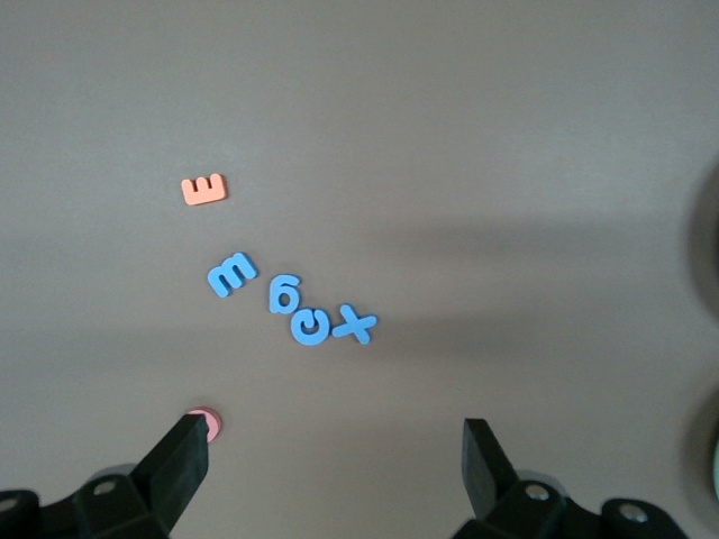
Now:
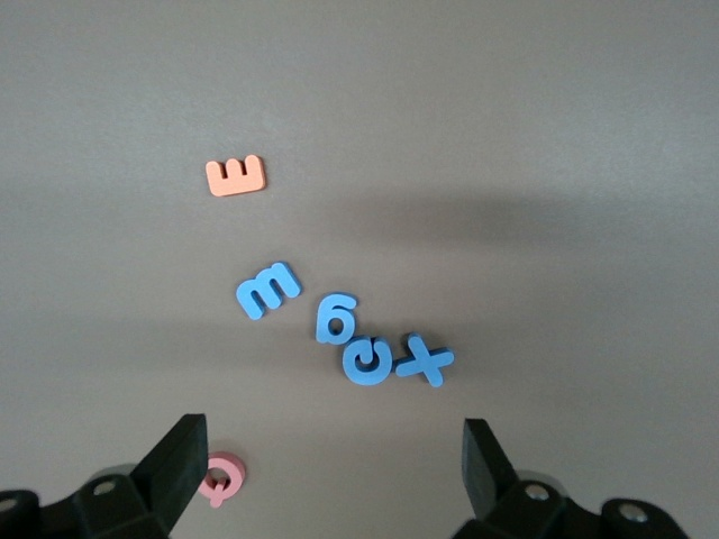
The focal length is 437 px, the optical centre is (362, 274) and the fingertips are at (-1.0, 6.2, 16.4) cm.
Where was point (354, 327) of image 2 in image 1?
[298, 300]
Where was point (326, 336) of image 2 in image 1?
[277, 307]
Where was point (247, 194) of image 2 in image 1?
[213, 203]
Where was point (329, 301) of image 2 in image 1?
[278, 280]
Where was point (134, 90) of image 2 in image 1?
[127, 130]
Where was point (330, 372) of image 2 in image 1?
[282, 336]
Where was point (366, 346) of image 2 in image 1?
[308, 314]
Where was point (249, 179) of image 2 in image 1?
[214, 191]
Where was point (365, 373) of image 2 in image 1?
[309, 335]
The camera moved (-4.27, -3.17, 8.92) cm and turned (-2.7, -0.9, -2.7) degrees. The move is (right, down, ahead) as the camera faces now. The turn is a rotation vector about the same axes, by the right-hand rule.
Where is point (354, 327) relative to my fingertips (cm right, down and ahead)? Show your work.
Match in image 1: (298, 300)
Lens distortion: small
With the camera's turn undone = (298, 300) rotated by (2.7, 0.9, 2.7) degrees = (304, 276)
Parallax in y = 276 - 327 = -51 px
Pixels from centre = 276 - 274 = 2 px
Depth = (focal length * move down - pixels from centre * move ahead) / parallax = (437 * (-3.17) - 2 * 8.92) / (-51) = (-1385.29 - 17.84) / (-51) = -1403.13 / (-51) = 27.5 cm
Right of the camera = (x - centre x) * depth / focal length = (354 - 362) * 27.5 / 437 = -0.5 cm
Down from the camera = (y - centre y) * depth / focal length = (327 - 274) * 27.5 / 437 = 3.3 cm
Offset = (right, down, depth) - fingertips = (-0.5, 3.3, 27.5) - (-1.0, 6.2, 16.4) = (0.5, -2.9, 11.1) cm
Is that point where the fingertips would close? no
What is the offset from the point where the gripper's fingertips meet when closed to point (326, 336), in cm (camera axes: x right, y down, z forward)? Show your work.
Match in image 1: (277, 307)
Lens distortion: small
With the camera's turn undone = (277, 307) rotated by (2.7, 0.9, 2.7) degrees = (283, 282)
Parallax in y = 282 - 336 = -54 px
Pixels from centre = 282 - 274 = 8 px
Depth = (focal length * move down - pixels from centre * move ahead) / parallax = (437 * (-3.17) - 8 * 8.92) / (-54) = (-1385.29 - 71.36) / (-54) = -1456.65 / (-54) = 27.0 cm
Right of the camera = (x - centre x) * depth / focal length = (326 - 362) * 27.0 / 437 = -2.2 cm
Down from the camera = (y - centre y) * depth / focal length = (336 - 274) * 27.0 / 437 = 3.8 cm
Offset = (right, down, depth) - fingertips = (-2.2, 3.8, 27.0) - (-1.0, 6.2, 16.4) = (-1.2, -2.4, 10.6) cm
Is that point where the fingertips would close? no
